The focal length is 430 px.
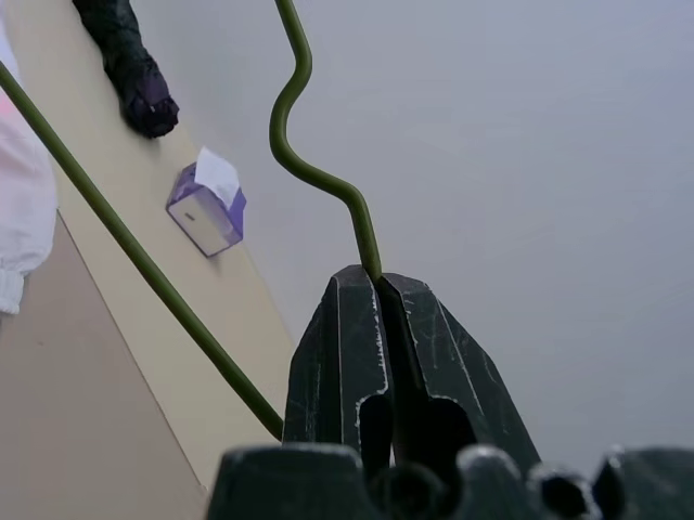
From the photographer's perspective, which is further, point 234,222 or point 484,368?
point 234,222

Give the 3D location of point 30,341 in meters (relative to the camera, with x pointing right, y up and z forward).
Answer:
(-0.204, -0.054, 0.272)

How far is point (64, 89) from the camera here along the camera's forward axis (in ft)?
1.43

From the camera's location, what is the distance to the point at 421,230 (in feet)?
2.26

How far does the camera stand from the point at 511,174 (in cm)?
66.3

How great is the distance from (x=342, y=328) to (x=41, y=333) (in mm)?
299

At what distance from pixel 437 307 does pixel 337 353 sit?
0.067 ft

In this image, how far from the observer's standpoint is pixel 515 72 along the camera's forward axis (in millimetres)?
646

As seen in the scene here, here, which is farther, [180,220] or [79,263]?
[180,220]

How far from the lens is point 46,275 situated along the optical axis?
307 millimetres

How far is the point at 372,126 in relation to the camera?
68.2 cm

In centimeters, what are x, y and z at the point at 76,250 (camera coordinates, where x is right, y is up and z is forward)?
(-22.1, 0.6, 34.7)

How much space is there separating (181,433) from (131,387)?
65 mm

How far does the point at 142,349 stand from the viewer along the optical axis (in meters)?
0.37

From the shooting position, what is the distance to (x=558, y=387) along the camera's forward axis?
685 millimetres

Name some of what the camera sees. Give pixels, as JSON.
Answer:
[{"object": "wire", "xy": [287, 155]}]

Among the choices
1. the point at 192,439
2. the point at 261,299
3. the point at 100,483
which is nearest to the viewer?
the point at 100,483
